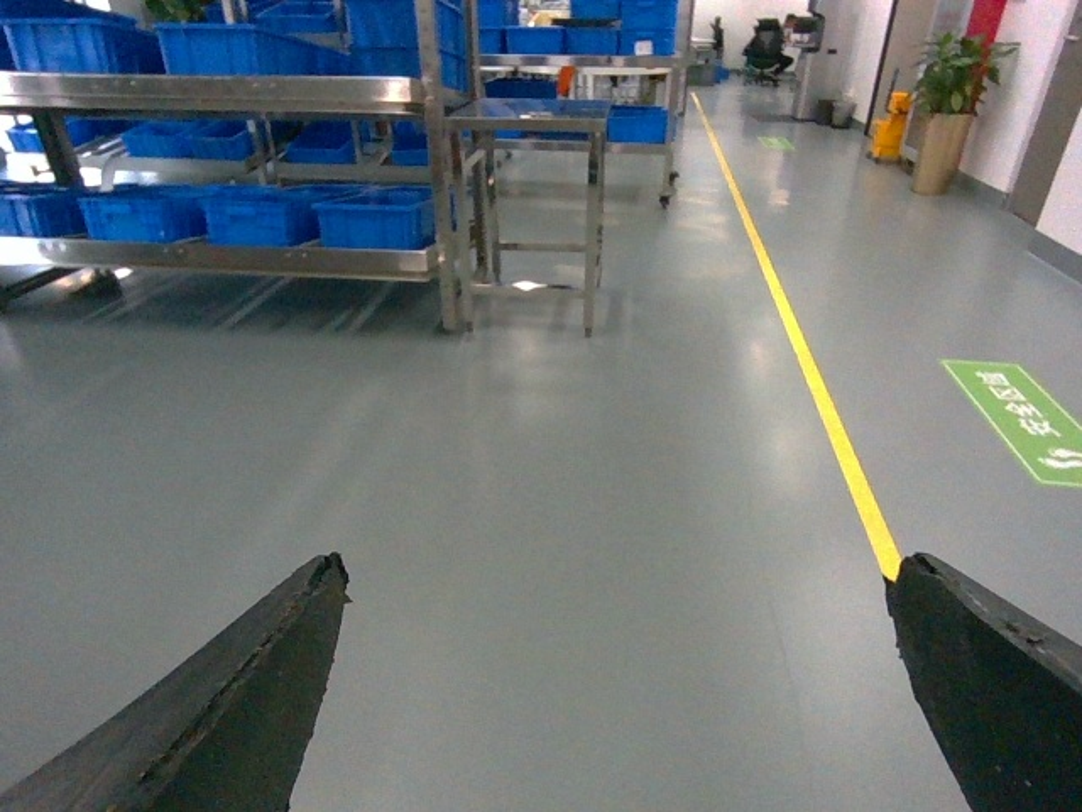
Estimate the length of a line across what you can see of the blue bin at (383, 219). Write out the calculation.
Physical size ≈ 39.6 cm
Opposite edges: (318, 219), (433, 219)
Apparent size = 433 - 318 = 115 px
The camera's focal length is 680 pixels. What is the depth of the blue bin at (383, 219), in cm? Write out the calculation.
Distance from the camera = focal length * physical size / apparent size = 680 * 39.6 / 115 = 234.2 cm
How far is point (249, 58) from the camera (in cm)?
210.9
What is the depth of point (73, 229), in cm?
250.8
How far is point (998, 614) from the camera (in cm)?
8.2
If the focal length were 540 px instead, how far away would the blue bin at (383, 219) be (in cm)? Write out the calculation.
Distance from the camera = focal length * physical size / apparent size = 540 * 39.6 / 115 = 185.9 cm
